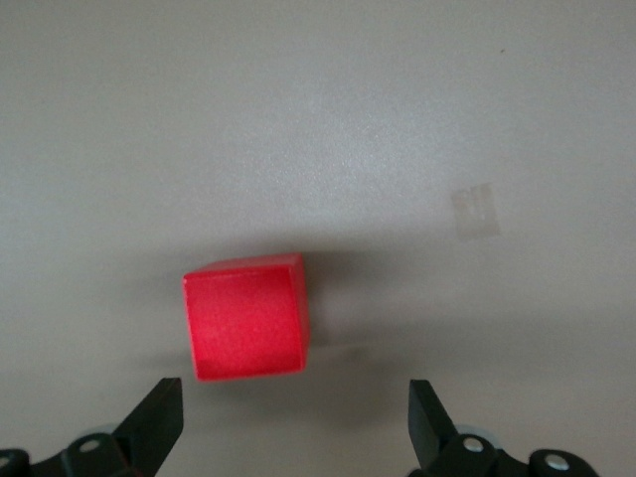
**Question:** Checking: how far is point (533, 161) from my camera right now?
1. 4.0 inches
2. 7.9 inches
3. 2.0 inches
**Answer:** 2

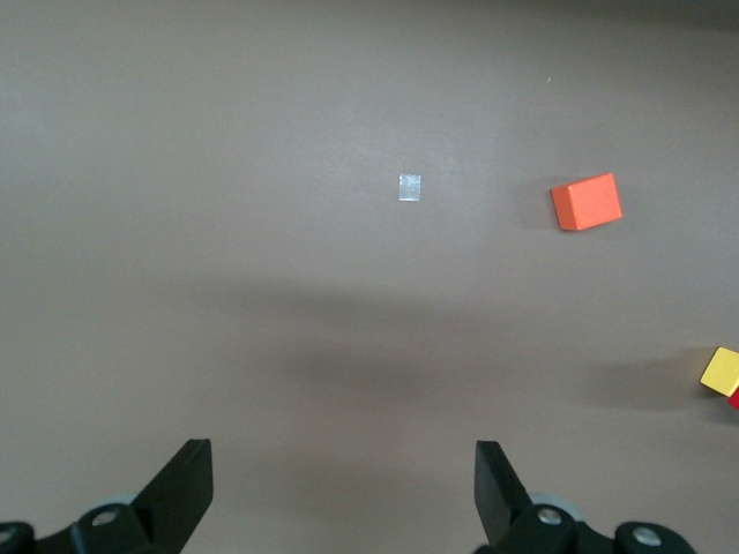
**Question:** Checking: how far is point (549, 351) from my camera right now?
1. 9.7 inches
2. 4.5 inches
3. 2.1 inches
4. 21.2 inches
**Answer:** 4

